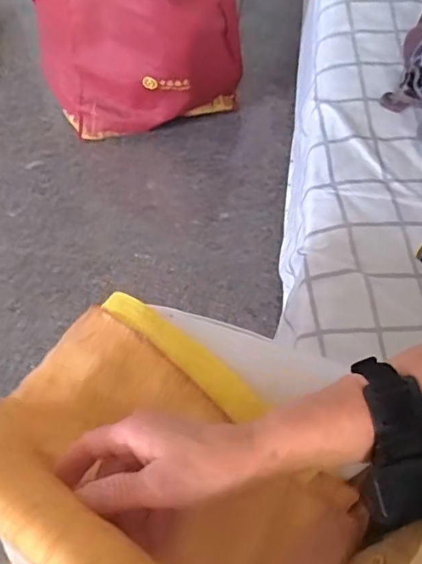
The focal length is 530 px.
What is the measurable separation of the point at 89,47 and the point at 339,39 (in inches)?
21.22

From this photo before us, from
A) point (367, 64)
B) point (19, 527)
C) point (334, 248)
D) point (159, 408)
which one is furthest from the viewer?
point (367, 64)

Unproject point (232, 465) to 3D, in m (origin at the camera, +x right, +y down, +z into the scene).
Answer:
(0.014, 0.112, 0.309)

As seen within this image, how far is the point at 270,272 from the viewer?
3.423 ft

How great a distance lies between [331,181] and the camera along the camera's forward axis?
658 mm

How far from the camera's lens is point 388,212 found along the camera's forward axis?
62.7cm

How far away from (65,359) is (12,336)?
60.8cm

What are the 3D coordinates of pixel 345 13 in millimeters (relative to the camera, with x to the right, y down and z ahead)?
(205, -389, 828)

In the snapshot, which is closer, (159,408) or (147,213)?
(159,408)

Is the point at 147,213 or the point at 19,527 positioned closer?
the point at 19,527

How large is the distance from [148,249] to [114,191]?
0.174 meters

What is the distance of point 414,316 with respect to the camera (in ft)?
1.827

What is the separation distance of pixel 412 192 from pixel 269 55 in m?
0.920

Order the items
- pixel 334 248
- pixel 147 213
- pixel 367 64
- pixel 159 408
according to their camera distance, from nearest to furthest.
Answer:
pixel 159 408 → pixel 334 248 → pixel 367 64 → pixel 147 213

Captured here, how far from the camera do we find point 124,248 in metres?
1.107

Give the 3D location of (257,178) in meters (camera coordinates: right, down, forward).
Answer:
(0.109, -0.216, 1.194)

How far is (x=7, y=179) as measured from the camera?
1200 mm

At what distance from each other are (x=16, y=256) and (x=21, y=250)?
16 mm

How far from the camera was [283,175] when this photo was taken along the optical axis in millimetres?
1171

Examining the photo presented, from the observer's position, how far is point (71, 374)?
1.405 ft

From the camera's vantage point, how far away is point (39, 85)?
1.368 m

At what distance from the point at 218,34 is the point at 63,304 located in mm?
610

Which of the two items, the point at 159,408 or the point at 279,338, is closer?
the point at 159,408
